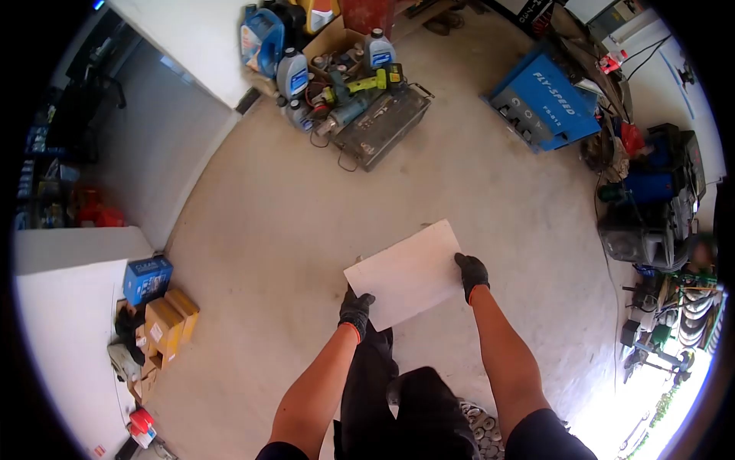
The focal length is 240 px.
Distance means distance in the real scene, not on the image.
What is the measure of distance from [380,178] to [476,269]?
666mm

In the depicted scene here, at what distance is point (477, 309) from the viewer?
0.463 metres

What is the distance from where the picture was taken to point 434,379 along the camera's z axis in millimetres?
606

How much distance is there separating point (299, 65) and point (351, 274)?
75.0 cm

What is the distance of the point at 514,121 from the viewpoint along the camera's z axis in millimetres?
1000

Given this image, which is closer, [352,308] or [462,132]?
[352,308]

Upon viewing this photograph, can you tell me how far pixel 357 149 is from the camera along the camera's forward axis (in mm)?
833

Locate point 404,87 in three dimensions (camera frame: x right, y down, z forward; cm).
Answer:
(12.4, -61.4, 83.1)

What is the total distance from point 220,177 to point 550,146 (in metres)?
1.777

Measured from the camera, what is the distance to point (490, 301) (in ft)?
1.469

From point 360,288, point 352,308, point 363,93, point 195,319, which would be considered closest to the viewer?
point 352,308

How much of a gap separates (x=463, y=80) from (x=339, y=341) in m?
1.273

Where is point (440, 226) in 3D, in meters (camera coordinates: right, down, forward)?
(0.172, -0.024, 0.596)

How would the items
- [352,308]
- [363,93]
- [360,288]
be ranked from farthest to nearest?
[363,93] → [360,288] → [352,308]

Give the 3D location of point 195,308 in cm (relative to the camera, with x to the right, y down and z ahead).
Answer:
(-100.3, 40.5, 98.7)

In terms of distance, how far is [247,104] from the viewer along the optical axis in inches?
37.67

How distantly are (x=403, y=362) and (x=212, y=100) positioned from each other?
173.3 centimetres

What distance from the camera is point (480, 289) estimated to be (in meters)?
0.486

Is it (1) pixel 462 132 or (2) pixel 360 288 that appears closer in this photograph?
(2) pixel 360 288

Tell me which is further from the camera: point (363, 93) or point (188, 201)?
point (188, 201)

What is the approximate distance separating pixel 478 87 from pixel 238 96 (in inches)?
48.87

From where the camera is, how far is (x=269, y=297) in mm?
1012

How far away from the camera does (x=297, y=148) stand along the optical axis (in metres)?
1.005
